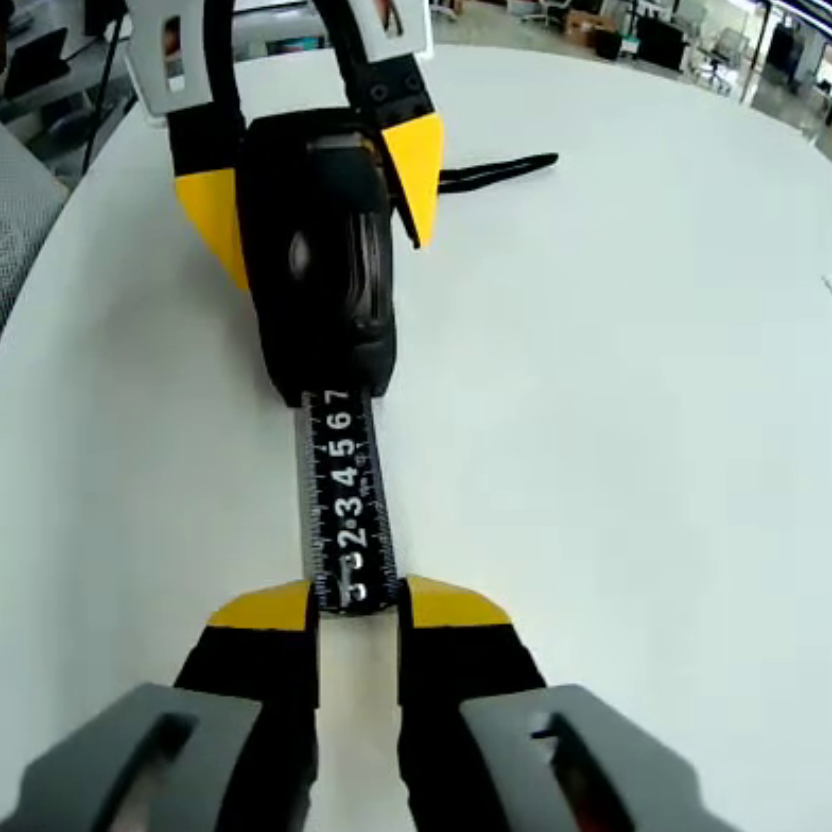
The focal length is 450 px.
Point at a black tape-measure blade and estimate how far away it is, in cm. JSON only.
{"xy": [351, 563], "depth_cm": 11.7}
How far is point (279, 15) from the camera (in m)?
0.770
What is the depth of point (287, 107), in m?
0.321
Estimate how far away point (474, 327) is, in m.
0.179
